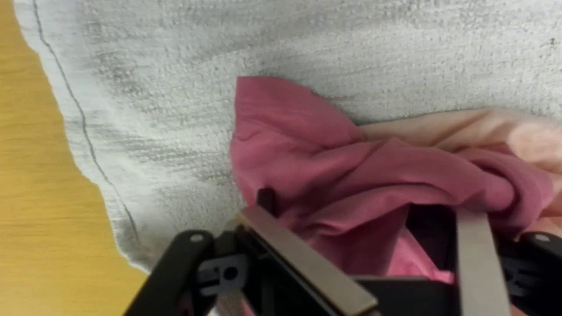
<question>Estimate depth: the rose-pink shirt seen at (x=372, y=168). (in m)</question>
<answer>0.147</answer>
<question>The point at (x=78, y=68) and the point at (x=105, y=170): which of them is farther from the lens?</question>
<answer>point at (x=105, y=170)</answer>
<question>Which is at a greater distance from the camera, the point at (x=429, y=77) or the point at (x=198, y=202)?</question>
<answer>point at (x=198, y=202)</answer>
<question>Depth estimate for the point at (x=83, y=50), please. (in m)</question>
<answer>0.186</answer>
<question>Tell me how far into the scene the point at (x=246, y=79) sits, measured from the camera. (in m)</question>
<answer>0.168</answer>
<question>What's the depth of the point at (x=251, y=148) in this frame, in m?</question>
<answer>0.167</answer>
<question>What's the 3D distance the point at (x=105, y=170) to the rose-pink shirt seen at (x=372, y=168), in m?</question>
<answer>0.183</answer>
